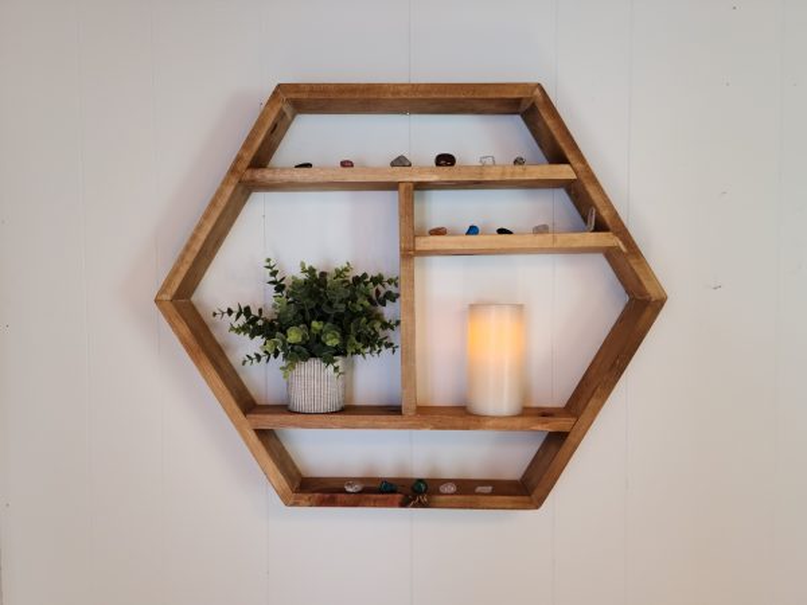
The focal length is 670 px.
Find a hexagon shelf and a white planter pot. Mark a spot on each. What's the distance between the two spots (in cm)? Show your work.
Hexagon shelf: at (410, 245), depth: about 88.4 cm
White planter pot: at (316, 387), depth: about 91.7 cm
Offset in the image plane: about 23.1 cm
Depth offset = 91.7 - 88.4 = 3.3 cm
Straight-line distance = sqrt(offset in the image plane^2 + depth offset^2) = sqrt(23.1^2 + 3.3^2) = 23.3 cm
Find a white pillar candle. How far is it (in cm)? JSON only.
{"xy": [495, 359], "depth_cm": 90.2}
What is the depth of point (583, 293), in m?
0.974
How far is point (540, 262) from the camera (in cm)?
97.8
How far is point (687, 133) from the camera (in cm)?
97.1
